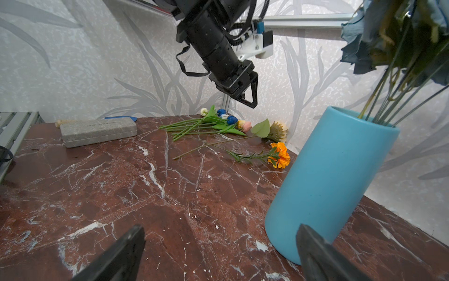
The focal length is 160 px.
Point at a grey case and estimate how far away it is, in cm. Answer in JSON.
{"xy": [97, 132], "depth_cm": 40.5}
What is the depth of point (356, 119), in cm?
16.5
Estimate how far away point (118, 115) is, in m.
0.62
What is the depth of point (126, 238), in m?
0.08
